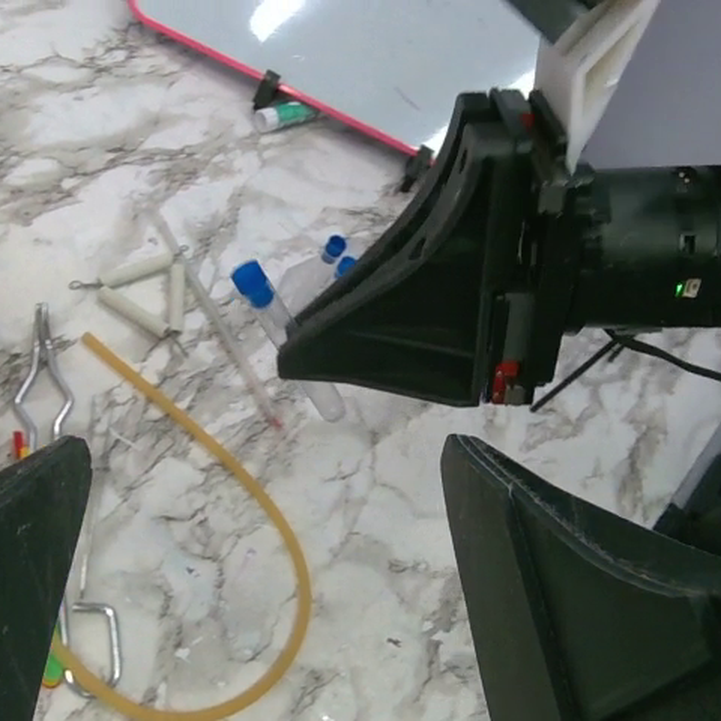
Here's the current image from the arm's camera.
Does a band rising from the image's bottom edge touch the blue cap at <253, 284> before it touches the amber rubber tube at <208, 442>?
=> no
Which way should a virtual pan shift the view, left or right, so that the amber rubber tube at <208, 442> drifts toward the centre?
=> left
